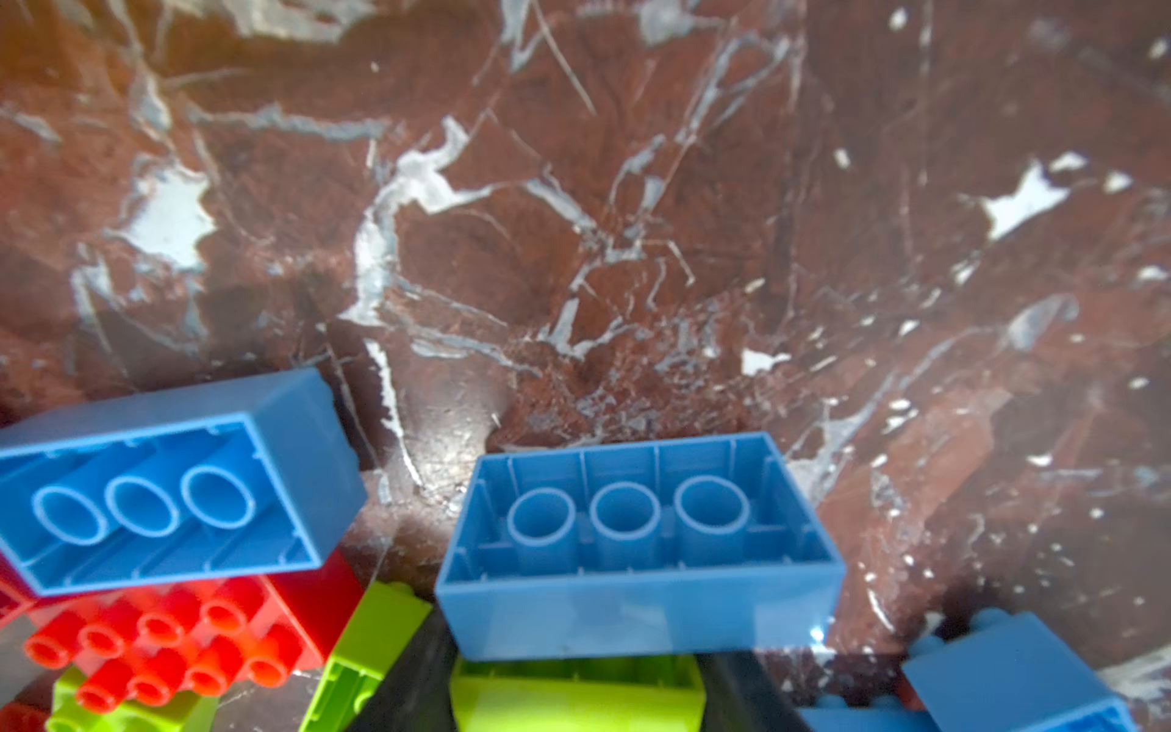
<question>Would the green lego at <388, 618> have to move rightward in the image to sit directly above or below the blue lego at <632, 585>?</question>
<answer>Yes.</answer>
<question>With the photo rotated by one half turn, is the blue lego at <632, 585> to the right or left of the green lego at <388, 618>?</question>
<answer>Left.</answer>
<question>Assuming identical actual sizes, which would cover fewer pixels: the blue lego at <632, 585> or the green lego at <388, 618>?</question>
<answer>The green lego.</answer>
